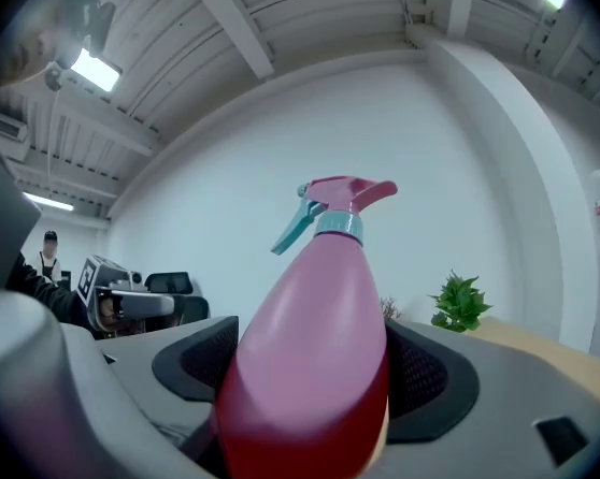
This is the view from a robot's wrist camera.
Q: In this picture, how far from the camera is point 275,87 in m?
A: ~1.62 m
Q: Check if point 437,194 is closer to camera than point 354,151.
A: yes
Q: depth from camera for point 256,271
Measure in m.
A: ~1.37 m
